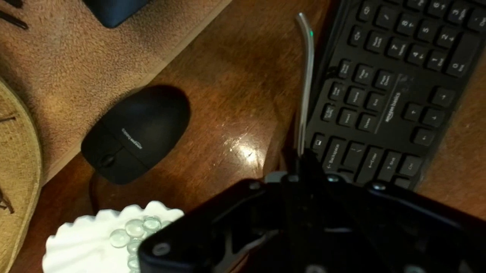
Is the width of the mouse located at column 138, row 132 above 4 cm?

Yes.

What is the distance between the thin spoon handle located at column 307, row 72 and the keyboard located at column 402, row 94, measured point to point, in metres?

Approx. 0.13 m.

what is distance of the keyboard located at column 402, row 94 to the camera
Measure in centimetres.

Approx. 24 cm.

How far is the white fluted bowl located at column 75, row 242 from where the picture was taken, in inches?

Approx. 10 in.

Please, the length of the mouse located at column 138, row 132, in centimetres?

Approx. 11 cm.

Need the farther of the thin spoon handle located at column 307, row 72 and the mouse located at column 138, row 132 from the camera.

The mouse.

